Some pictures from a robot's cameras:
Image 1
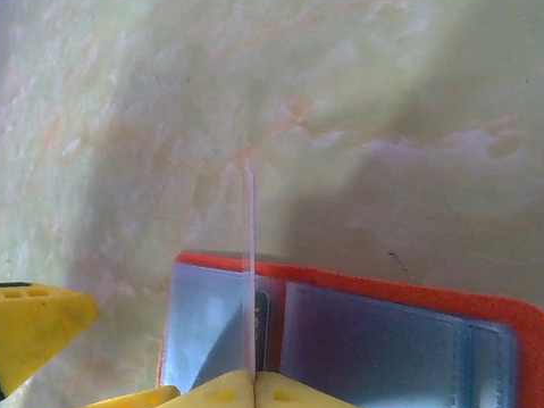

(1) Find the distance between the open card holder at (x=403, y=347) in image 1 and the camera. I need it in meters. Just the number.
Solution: 0.109
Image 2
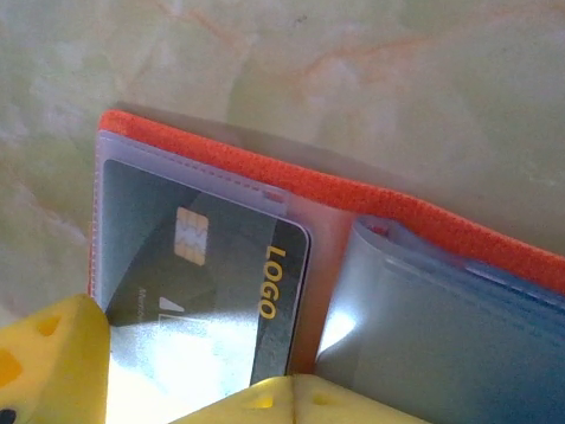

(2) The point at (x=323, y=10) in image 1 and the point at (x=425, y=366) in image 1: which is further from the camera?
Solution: point at (x=323, y=10) in image 1
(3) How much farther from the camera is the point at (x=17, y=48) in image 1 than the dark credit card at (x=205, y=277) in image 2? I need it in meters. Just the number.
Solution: 0.313
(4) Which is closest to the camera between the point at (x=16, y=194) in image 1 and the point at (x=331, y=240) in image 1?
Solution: point at (x=331, y=240) in image 1
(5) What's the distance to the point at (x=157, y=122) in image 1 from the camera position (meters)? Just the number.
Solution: 0.218
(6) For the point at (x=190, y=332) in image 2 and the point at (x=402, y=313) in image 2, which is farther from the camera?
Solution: point at (x=190, y=332) in image 2
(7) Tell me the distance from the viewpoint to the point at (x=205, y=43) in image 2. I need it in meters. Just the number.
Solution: 0.094
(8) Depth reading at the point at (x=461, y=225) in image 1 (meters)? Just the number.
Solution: 0.112
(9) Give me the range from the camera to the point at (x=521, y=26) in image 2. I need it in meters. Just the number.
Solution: 0.065
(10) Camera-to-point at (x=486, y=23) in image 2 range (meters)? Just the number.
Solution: 0.067
